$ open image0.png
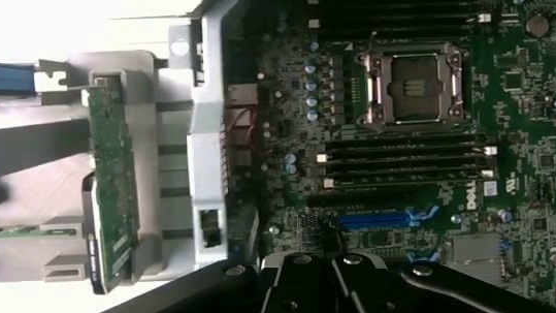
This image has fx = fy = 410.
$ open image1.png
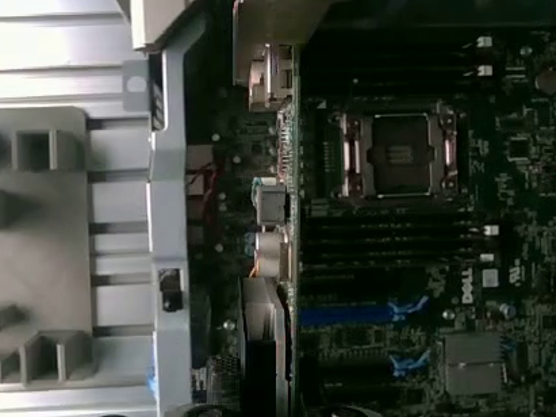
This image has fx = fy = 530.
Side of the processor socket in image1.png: right.
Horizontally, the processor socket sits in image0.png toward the right.
